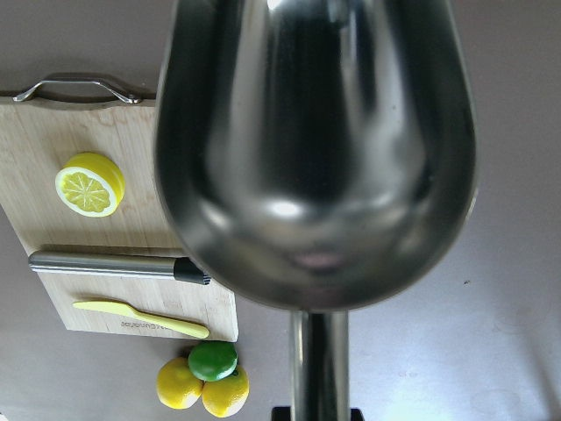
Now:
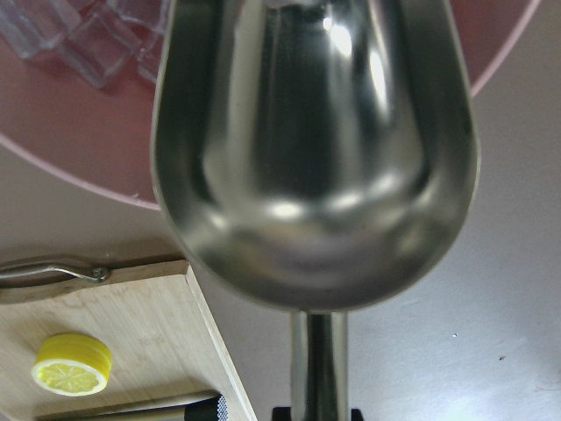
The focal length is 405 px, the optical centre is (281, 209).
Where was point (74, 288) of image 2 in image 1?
[110, 105]
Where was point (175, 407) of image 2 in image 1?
[167, 258]
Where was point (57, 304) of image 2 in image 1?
[92, 118]
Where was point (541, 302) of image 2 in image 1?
[510, 223]
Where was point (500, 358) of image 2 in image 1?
[465, 282]
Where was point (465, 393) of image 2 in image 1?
[428, 317]
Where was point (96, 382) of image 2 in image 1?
[108, 203]
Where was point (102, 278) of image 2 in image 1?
[135, 101]
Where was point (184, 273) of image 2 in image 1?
hidden
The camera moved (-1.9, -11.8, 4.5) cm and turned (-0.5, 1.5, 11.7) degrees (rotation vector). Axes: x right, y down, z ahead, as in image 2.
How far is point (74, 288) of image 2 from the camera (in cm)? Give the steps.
Same point in image 1: (110, 105)
Lens distortion: small
Corrected for the turn = (110, 105) rotated by (0.5, -1.5, -11.7) degrees = (79, 138)
Parallax in y = 138 - 288 = -150 px
Pixels from centre = 138 - 209 = -71 px
Depth = (focal length × move down - pixels from centre × move ahead) / parallax = (405 × (-11.8) - (-71) × 4.5) / (-150) = (-4779 - (-319.5)) / (-150) = -4459.5 / (-150) = 29.7 cm
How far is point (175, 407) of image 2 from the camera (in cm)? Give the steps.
Same point in image 1: (167, 258)
Lens distortion: small
Corrected for the turn = (167, 258) rotated by (0.5, -1.5, -11.7) degrees = (168, 278)
Parallax in y = 278 - 407 = -129 px
Pixels from centre = 278 - 209 = 69 px
Depth = (focal length × move down - pixels from centre × move ahead) / parallax = (405 × (-11.8) - 69 × 4.5) / (-129) = (-4779 - 310.5) / (-129) = -5089.5 / (-129) = 39.5 cm
